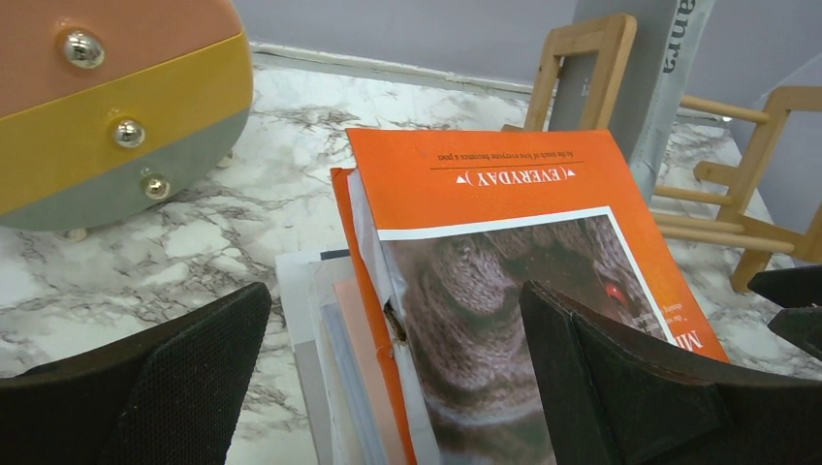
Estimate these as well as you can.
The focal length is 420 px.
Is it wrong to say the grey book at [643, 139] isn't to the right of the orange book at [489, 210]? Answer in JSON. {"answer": "yes"}
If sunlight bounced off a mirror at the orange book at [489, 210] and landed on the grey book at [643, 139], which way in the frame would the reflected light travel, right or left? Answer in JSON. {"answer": "right"}
